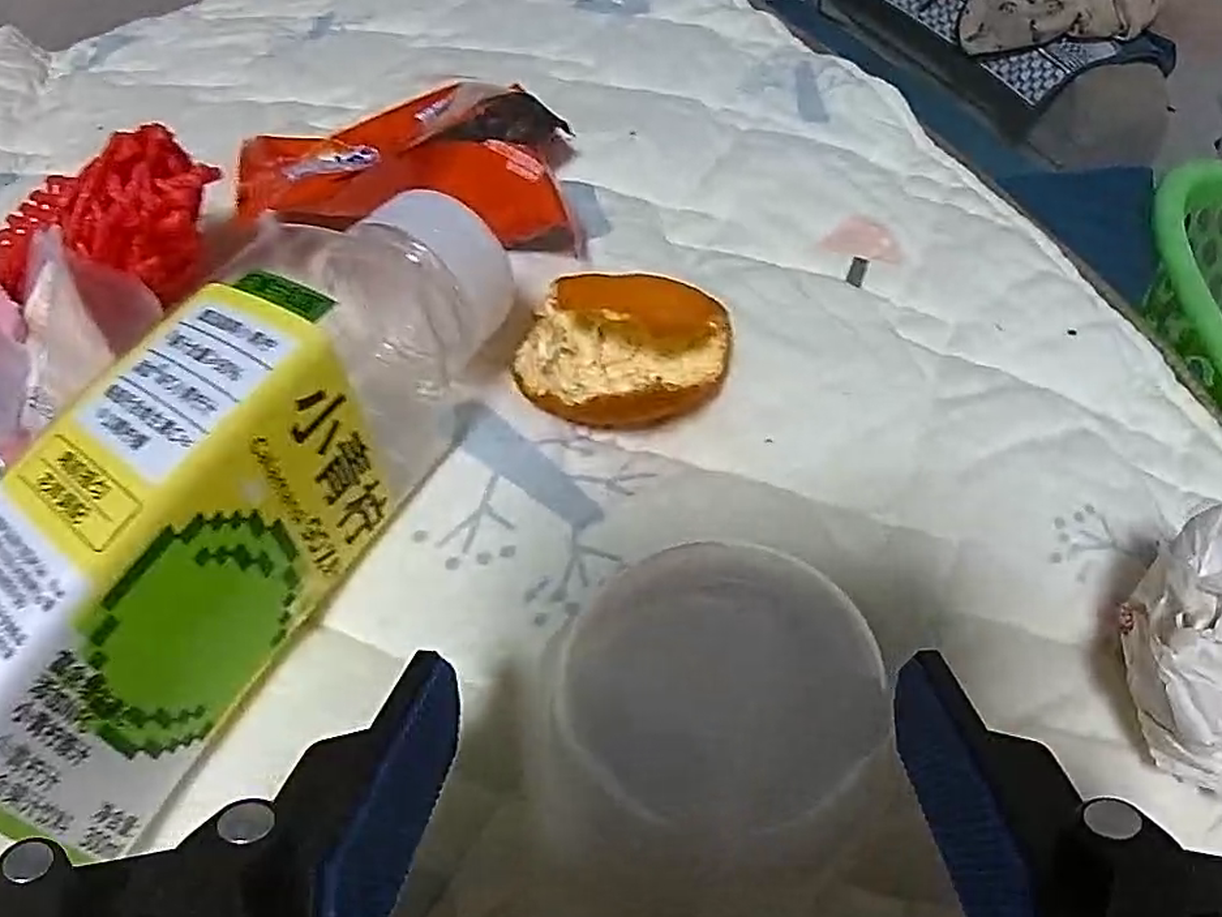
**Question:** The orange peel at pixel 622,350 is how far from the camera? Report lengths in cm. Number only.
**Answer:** 17.7

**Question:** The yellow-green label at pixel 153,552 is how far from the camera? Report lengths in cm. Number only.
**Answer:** 10.1

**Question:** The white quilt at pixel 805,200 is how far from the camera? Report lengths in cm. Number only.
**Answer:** 24.8

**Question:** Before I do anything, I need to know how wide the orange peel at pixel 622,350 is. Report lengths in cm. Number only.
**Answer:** 5.0

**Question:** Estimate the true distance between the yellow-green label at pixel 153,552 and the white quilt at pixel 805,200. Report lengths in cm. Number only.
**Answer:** 21.4

